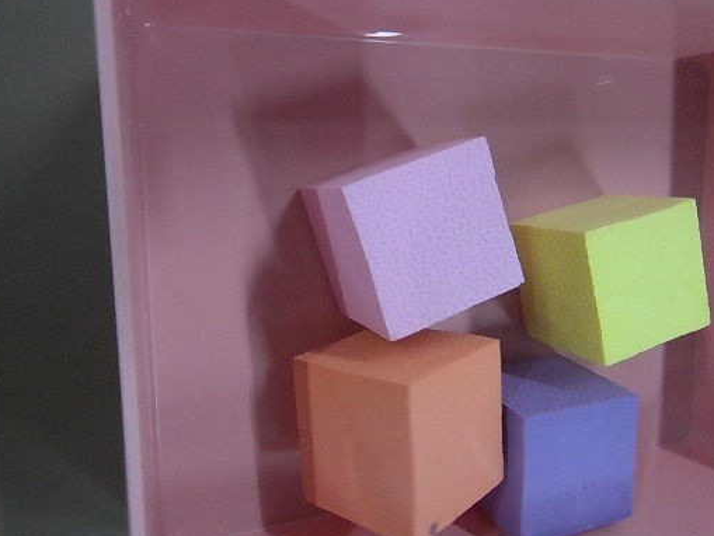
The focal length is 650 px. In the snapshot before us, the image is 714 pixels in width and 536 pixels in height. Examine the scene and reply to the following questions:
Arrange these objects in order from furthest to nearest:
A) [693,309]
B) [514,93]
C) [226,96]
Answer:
[514,93] → [693,309] → [226,96]

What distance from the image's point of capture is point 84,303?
0.267 m

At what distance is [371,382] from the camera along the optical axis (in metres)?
0.248

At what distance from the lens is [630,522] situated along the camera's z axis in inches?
12.17

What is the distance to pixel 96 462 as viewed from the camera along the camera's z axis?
0.280 m

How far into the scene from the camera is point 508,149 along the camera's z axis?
320mm

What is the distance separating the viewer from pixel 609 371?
1.191 feet

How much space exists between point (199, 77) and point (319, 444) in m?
0.162

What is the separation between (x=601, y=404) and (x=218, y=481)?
0.571 feet

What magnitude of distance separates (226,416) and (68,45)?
0.166 metres

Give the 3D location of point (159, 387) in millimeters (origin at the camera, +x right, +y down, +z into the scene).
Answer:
(-84, 51, 284)

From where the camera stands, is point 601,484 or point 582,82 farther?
point 582,82

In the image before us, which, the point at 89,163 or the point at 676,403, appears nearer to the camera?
the point at 89,163

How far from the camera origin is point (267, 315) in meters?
0.294

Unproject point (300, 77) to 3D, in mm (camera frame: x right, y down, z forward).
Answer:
(-24, -83, 282)

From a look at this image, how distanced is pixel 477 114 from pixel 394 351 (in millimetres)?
125

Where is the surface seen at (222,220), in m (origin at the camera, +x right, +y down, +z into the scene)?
(-0.058, -0.020, 0.281)

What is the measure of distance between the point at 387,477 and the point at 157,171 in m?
0.153

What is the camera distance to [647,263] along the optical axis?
11.09 inches

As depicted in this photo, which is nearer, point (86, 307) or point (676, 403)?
point (86, 307)

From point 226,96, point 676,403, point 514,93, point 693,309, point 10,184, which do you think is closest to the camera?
point 10,184

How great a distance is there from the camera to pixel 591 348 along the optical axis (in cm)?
29.0

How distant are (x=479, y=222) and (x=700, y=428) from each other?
23.9 centimetres
